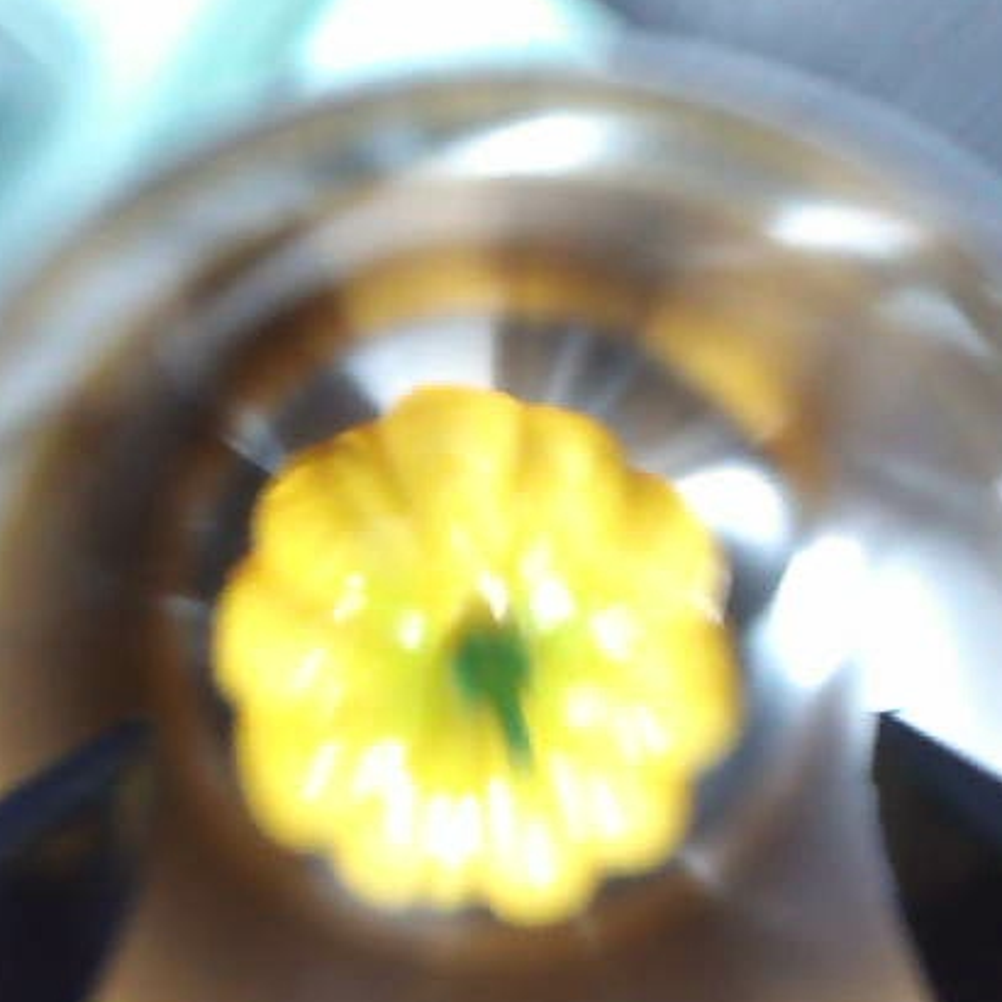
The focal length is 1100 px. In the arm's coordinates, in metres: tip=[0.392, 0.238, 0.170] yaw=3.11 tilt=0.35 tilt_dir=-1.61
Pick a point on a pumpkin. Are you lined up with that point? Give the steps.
Pumpkin: pixel (479, 683)
Going straight down, the gripper lands at: (514, 694)
Error right in the picture: about -0.005 m
Error up in the picture: about 0.002 m
Picture right, in the arm's axes = (cos(yaw), sin(yaw)) = (cos(3.11), sin(3.11)) = (-1.000, 0.032)
Picture up, in the arm's axes = (-sin(yaw), cos(yaw)) = (-0.032, -1.000)
Move = error right * picture right + error up * picture up = -0.005 * (-1.000, 0.032) + 0.002 * (-0.032, -1.000) = (0.005, -0.002) m
New position = tip + move = (0.392, 0.238) + (0.005, -0.002) = (0.397, 0.236) m
Length of the move = sqrt(0.005^2 + (-0.002)^2) = 0.005 m
Lined up (within 0.02 m)? 0.005 < 0.02, so yes
